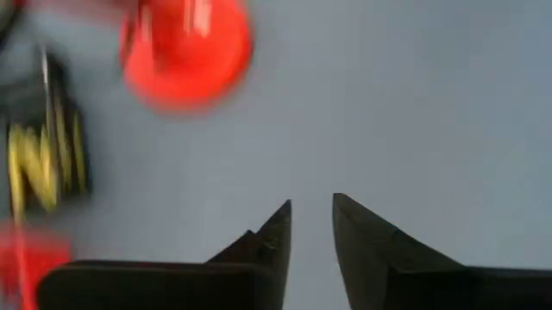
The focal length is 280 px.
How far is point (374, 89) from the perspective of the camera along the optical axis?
0.266 meters

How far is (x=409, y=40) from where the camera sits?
271mm

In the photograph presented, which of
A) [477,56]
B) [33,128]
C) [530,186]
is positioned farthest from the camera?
[33,128]

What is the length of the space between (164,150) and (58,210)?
0.421 ft

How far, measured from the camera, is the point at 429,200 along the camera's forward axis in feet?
0.787

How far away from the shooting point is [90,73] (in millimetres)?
317

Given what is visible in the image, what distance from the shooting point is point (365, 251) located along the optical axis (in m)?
0.071

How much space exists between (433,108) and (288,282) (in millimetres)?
204

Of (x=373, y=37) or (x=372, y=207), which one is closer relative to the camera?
(x=372, y=207)

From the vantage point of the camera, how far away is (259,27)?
29.8 centimetres

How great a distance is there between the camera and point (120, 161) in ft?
0.945

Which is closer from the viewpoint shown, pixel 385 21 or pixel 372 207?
pixel 372 207

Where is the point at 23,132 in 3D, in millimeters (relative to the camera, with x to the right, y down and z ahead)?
(-259, -26, 281)

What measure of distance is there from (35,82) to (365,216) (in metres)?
0.371

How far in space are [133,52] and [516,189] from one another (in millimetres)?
379

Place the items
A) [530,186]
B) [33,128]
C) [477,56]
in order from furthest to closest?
1. [33,128]
2. [477,56]
3. [530,186]

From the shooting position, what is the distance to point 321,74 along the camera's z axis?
277mm

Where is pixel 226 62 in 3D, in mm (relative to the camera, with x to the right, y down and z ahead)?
(-50, -92, 269)

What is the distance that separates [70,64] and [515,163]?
0.470 metres

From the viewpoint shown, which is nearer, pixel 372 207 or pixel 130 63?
pixel 372 207

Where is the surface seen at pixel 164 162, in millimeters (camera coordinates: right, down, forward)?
(-115, 5, 281)

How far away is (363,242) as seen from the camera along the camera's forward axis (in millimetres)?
71

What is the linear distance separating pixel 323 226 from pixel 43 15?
16.66 inches
